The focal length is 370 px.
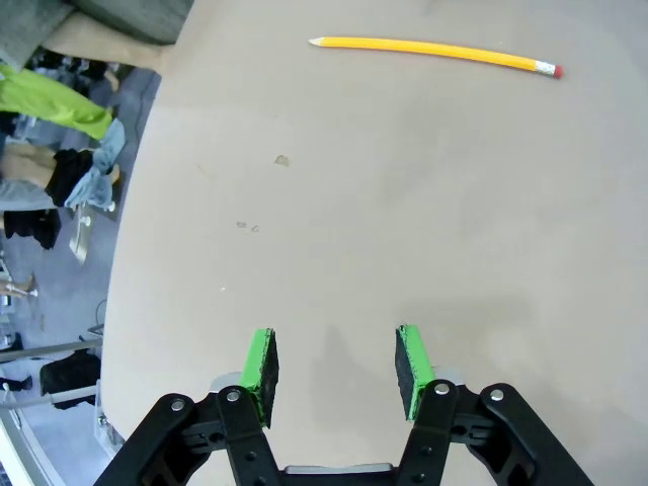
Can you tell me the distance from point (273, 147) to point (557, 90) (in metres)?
0.199

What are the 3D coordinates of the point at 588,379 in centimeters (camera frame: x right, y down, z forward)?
(15.6, 7.7, 16.5)

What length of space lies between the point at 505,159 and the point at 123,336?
1.307 ft

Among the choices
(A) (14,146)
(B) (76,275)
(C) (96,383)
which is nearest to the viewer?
(A) (14,146)

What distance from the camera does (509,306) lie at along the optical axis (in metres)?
0.190

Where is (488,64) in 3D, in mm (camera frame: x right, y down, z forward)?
(103, -113, 193)

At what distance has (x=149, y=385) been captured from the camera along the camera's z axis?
0.339m

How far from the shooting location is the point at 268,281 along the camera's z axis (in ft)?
0.871

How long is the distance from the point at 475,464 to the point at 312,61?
0.304 meters

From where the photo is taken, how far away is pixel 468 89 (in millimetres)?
199

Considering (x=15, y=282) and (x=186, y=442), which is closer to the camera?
(x=186, y=442)

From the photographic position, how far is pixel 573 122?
170 mm

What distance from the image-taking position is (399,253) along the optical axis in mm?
221

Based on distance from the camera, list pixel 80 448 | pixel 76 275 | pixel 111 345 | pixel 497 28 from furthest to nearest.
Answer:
pixel 80 448 > pixel 76 275 > pixel 111 345 > pixel 497 28

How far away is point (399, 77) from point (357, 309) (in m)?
0.154

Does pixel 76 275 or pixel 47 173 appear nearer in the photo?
pixel 47 173

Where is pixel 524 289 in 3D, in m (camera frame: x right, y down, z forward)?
(0.115, 0.024, 0.186)

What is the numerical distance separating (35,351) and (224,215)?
158.7 centimetres

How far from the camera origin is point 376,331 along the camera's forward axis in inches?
8.97

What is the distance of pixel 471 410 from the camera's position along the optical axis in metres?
0.096

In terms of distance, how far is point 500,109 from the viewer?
0.191 meters

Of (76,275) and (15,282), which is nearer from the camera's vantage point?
(76,275)

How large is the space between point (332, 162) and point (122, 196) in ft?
6.315
